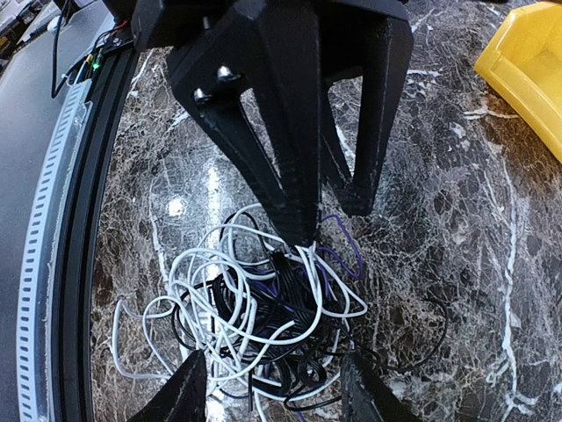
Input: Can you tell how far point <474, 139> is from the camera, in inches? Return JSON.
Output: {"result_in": 8.1}
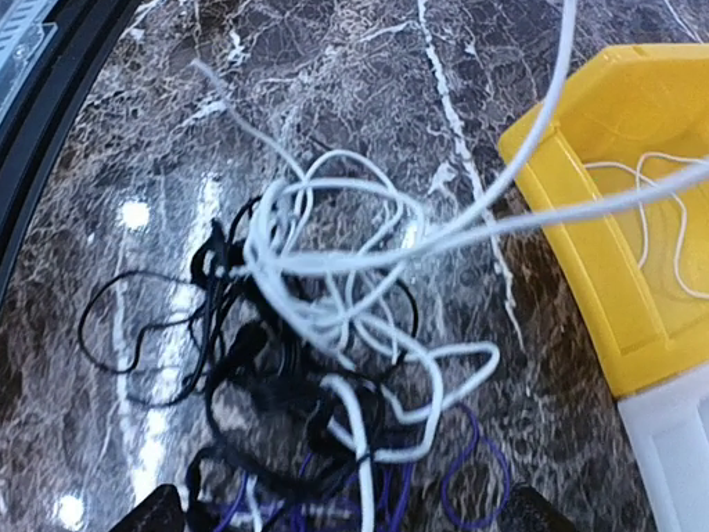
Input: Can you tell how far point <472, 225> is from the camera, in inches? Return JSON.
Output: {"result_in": 8.2}
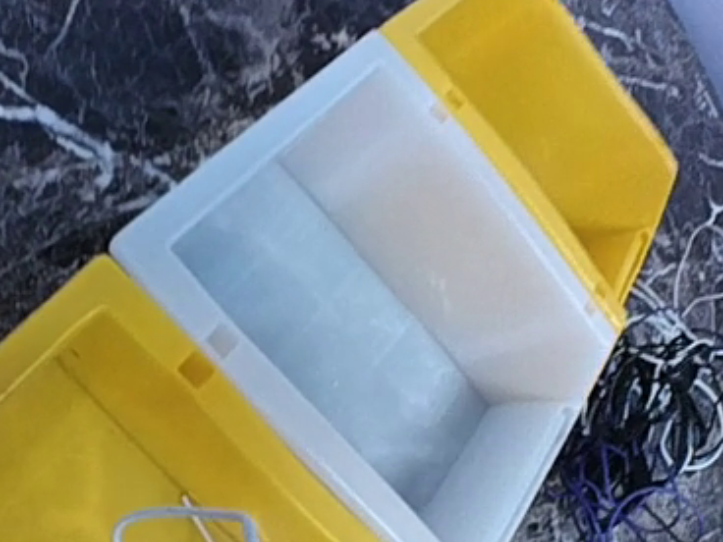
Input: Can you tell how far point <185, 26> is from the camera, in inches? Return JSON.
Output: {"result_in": 10.6}
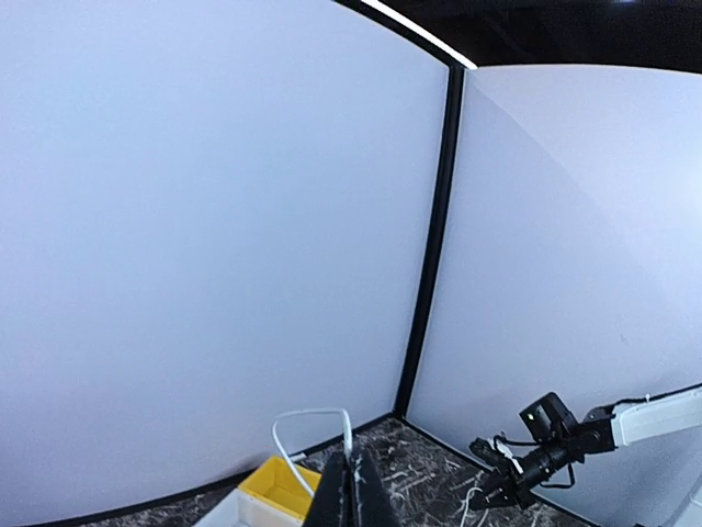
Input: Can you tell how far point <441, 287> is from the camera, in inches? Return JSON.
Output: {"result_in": 36.8}
